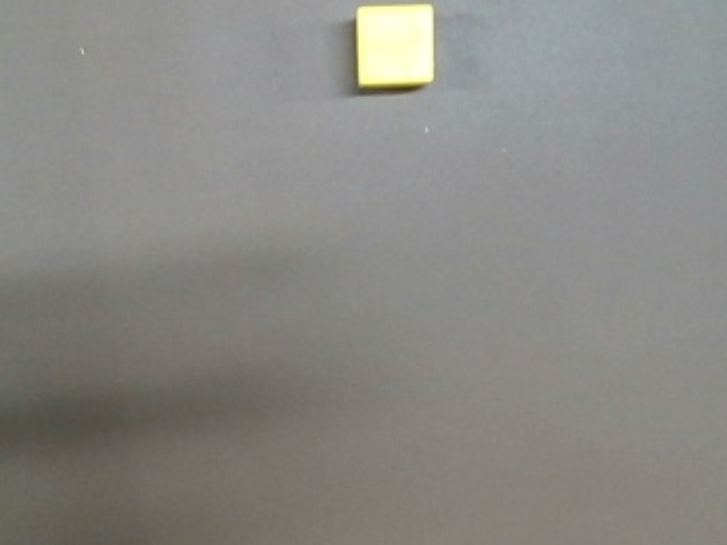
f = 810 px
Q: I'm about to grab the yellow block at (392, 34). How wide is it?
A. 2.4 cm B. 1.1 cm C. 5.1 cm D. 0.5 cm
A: C. 5.1 cm
